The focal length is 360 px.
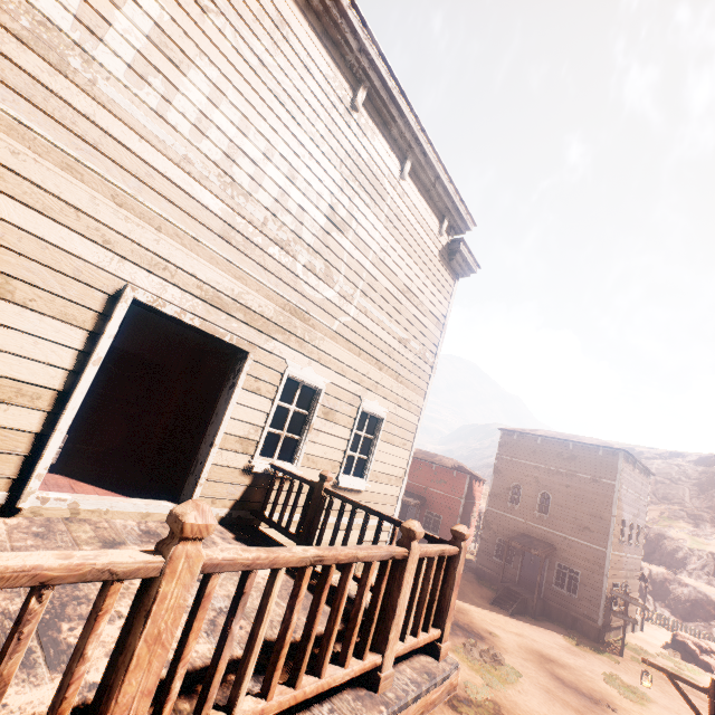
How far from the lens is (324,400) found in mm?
6293

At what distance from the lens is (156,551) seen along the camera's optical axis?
1.39 m

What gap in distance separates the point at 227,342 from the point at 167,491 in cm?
250

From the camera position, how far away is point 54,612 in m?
2.28

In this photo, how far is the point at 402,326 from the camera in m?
7.98

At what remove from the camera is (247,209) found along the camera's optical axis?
489 centimetres

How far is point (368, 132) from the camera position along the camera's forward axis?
21.7ft

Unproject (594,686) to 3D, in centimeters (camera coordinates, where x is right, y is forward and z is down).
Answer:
(1004, 1512, 1391)

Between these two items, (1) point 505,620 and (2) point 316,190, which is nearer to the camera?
(2) point 316,190

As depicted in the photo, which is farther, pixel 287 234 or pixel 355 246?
pixel 355 246

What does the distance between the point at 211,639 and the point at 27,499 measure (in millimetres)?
2310

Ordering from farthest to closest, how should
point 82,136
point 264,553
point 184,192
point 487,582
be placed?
point 487,582 > point 184,192 > point 82,136 > point 264,553

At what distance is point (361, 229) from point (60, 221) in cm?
452

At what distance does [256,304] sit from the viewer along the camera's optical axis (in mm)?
5105

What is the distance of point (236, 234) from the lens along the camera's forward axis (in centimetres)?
481

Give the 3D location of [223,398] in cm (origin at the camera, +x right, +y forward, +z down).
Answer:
(-183, 490, 56)

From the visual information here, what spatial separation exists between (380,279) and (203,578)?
6.33 m

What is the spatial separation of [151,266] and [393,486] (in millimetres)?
6567

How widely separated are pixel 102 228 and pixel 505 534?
29229 millimetres

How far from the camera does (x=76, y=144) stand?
11.4ft

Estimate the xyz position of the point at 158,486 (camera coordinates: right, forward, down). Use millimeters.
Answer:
(-2992, 5363, 1936)

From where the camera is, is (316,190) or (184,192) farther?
(316,190)

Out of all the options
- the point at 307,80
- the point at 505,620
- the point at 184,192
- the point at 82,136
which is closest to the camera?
the point at 82,136
